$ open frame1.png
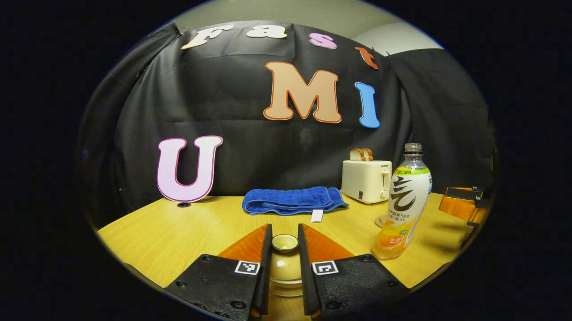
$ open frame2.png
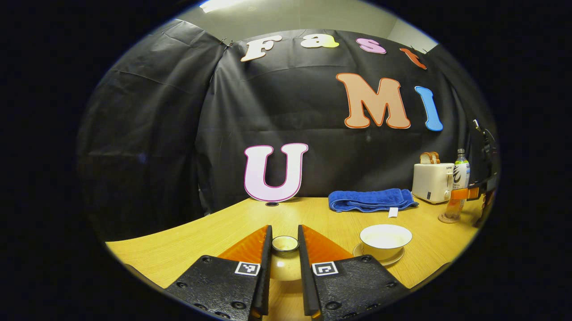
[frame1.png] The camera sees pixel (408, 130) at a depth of 60.2 cm.
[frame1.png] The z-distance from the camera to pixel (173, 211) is 31.3 cm.
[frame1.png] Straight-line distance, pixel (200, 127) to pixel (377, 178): 72.6 cm.
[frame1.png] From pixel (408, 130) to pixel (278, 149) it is 75.8 cm.
